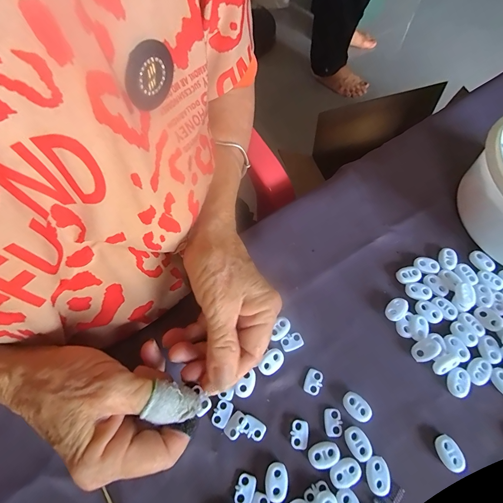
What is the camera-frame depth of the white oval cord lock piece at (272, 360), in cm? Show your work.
Edges: (279, 349), (263, 375)
Physical span across the line of sight: about 2.4 cm
Span in pixels = sqrt((279 - 263)^2 + (375 - 349)^2) = 31 px
Focal length: about 300 px
Distance from the camera = focal length * physical span / span in pixels = 300 * 2.4 / 31 = 23.2 cm
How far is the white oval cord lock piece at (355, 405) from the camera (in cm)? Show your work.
Edges: (344, 394), (369, 419)
Physical span across the line of sight: about 2.7 cm
Span in pixels = sqrt((369 - 344)^2 + (419 - 394)^2) = 35 px
Distance from the camera = focal length * physical span / span in pixels = 300 * 2.7 / 35 = 23.1 cm
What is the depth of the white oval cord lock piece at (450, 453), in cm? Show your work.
Edges: (438, 436), (461, 472)
Physical span across the line of sight: about 3.1 cm
Span in pixels = sqrt((461 - 438)^2 + (472 - 436)^2) = 43 px
Distance from the camera = focal length * physical span / span in pixels = 300 * 3.1 / 43 = 21.6 cm
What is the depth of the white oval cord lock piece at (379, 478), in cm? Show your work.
Edges: (374, 455), (382, 497)
Physical span across the line of sight: about 2.9 cm
Span in pixels = sqrt((382 - 374)^2 + (497 - 455)^2) = 43 px
Distance from the camera = focal length * physical span / span in pixels = 300 * 2.9 / 43 = 20.2 cm
